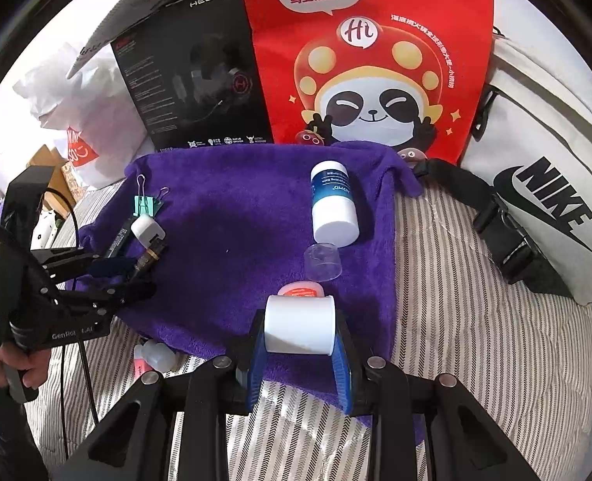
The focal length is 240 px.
the striped bed @ (469, 302) observed depth:
15.7 cm
distance from camera to the spot at pixel (151, 369):
14.9 cm
depth separation the spot at pixel (212, 363) to the spot at pixel (417, 306):
9.3 cm
